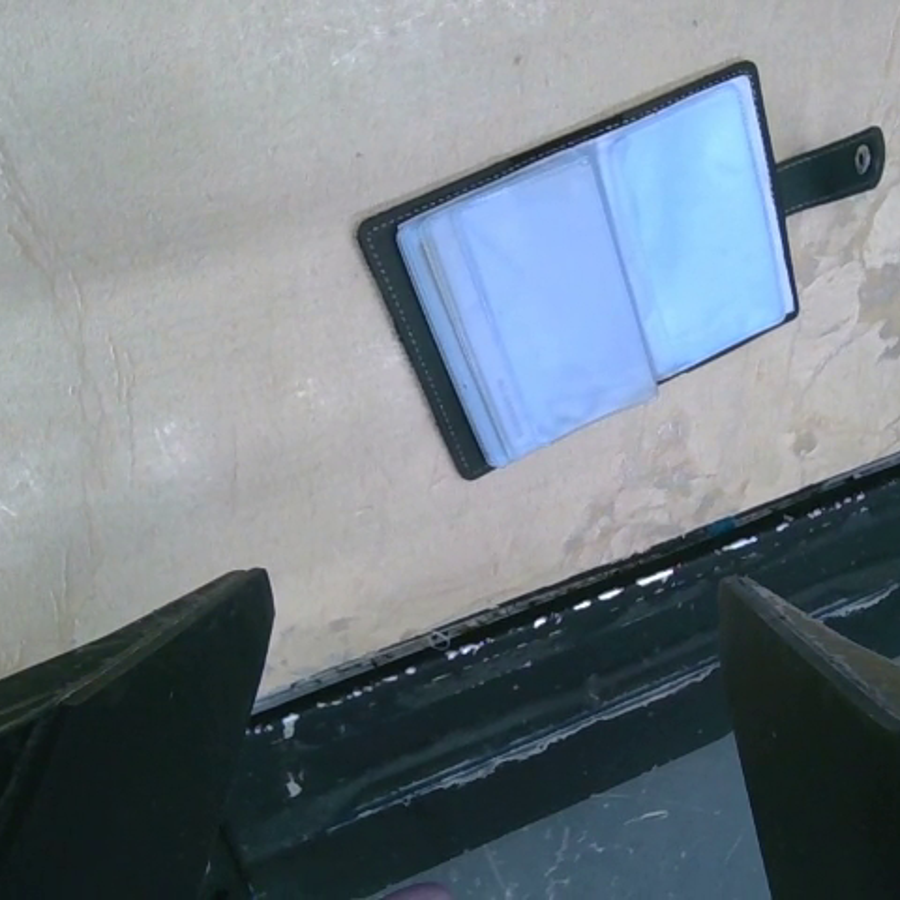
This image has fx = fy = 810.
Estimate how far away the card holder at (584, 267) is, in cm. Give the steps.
True span ≈ 18.3 cm
Edge pixels: (409, 353), (882, 148)
Span in the image = √((882 - 409)² + (353 - 148)²) = 516 px
Depth = focal length · true span / span in the image = 810 · 18.3 / 516 = 28.7 cm
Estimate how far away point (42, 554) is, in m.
0.265
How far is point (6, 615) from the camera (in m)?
0.268
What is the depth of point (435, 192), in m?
0.267
